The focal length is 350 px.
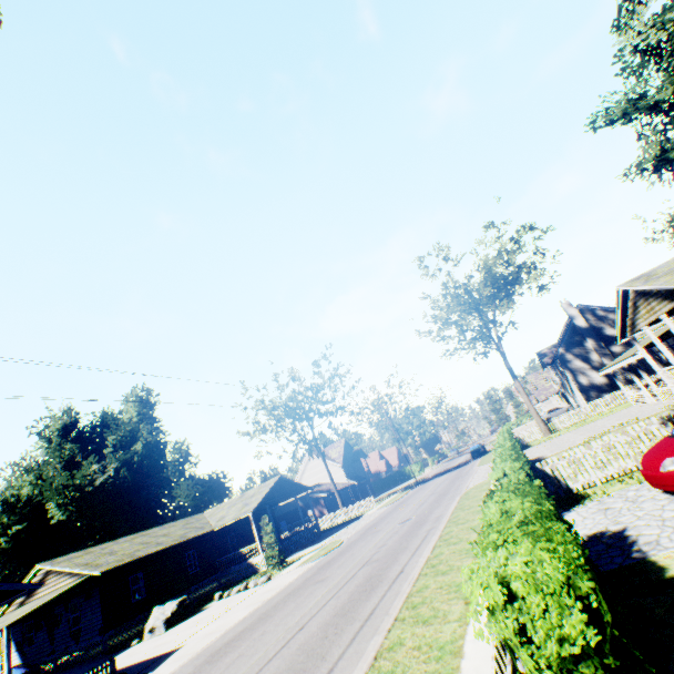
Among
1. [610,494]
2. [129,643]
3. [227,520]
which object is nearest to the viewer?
[610,494]

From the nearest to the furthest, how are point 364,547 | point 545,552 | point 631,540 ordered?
point 545,552
point 631,540
point 364,547

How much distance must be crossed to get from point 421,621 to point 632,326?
71.1ft

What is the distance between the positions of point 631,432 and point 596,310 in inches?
1459

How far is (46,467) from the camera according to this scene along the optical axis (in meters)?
44.6

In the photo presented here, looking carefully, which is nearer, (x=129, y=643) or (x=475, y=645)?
(x=475, y=645)

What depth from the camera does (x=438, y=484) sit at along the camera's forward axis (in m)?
34.7

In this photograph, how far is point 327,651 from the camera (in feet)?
27.8

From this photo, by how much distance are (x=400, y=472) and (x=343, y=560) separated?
54.0 metres

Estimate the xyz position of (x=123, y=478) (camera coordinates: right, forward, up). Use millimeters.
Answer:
(-26480, 43710, -17437)

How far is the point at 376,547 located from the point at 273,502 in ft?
59.9

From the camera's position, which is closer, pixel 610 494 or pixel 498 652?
pixel 498 652

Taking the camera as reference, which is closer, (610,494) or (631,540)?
(631,540)

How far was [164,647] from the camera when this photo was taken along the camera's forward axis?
16.5 meters

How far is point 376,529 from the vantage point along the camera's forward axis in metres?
24.1

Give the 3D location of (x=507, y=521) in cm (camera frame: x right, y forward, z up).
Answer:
(270, 569, -292)

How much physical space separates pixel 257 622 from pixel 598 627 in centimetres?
1435

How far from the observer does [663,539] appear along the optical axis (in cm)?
686

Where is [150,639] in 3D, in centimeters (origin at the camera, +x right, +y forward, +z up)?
(-1079, 2042, -1739)

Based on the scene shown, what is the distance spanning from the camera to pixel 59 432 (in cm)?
4537

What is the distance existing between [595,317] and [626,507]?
4055cm

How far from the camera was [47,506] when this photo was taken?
42.9m

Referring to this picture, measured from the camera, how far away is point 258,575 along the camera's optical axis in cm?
2636
